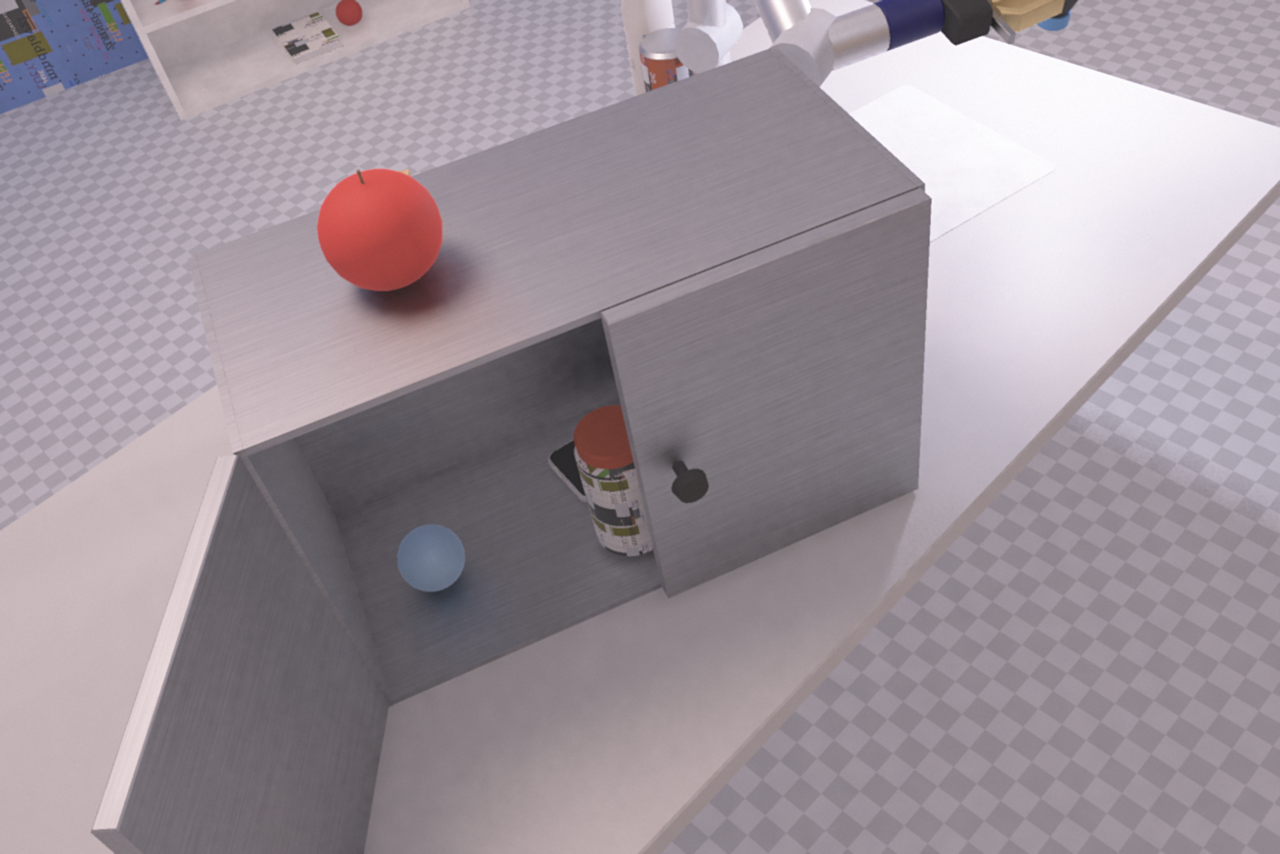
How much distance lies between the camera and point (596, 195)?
0.84 meters

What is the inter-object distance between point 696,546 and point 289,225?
0.40 m

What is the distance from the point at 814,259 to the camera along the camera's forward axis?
2.560 feet

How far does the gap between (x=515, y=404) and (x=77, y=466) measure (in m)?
1.33

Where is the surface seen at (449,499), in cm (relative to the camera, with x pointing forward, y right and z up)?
(107.4, -17.5, -6.7)

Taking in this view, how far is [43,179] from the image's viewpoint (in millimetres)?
2767

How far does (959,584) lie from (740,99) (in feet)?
3.17

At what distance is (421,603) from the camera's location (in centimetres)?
99.8

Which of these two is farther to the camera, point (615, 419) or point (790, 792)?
point (790, 792)

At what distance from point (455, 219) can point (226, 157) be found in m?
2.10

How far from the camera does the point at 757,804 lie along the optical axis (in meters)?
1.48

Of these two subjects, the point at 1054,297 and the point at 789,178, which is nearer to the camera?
the point at 789,178

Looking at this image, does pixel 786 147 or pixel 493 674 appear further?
pixel 493 674

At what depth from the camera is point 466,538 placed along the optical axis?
3.411 ft

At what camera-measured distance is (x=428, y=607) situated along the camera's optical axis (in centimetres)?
99.4

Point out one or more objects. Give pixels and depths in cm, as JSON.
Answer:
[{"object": "jar", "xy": [611, 482], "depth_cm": 92.2}]

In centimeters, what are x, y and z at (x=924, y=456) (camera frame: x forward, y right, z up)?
(103.6, 25.2, -2.6)

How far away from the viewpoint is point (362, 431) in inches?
40.63
